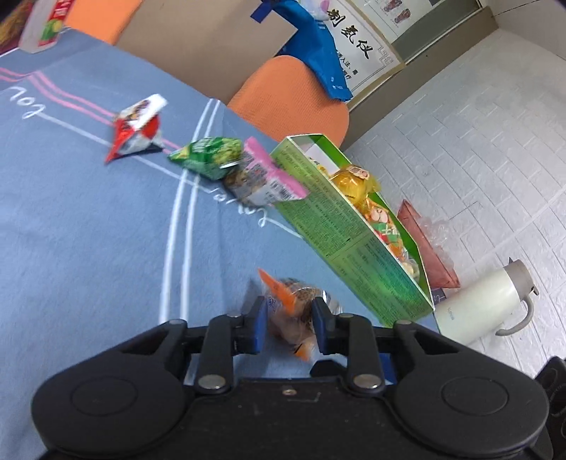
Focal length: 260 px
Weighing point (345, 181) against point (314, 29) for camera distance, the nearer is point (345, 181).
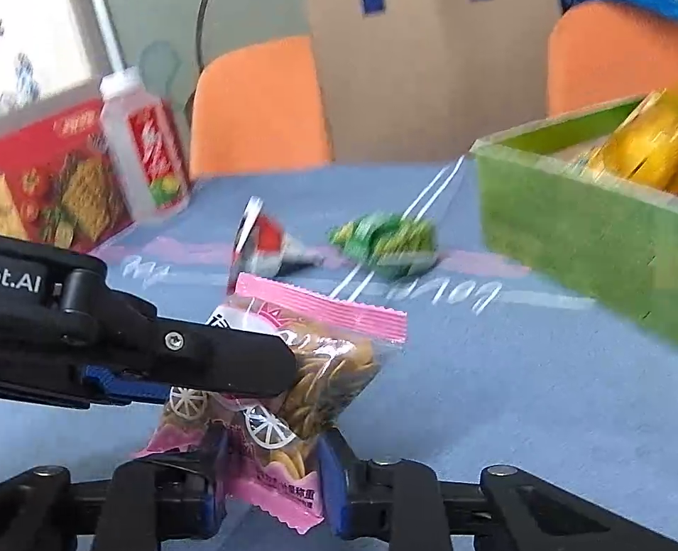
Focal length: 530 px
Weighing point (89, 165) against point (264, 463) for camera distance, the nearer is point (264, 463).
